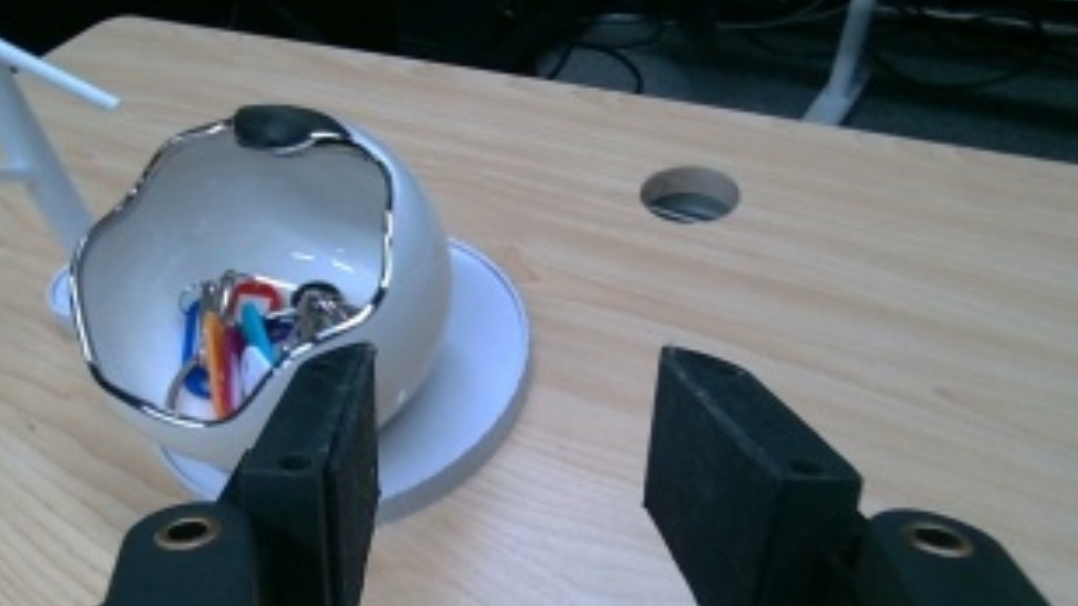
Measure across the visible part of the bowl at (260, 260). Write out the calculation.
Actual size ≈ 13.3 cm
Edge pixels: (77, 335), (440, 228)
Apparent size = √((440 − 77)² + (335 − 228)²) = 378 px
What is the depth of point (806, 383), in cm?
30.4
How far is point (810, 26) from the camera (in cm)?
179.4
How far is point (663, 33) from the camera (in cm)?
186.6
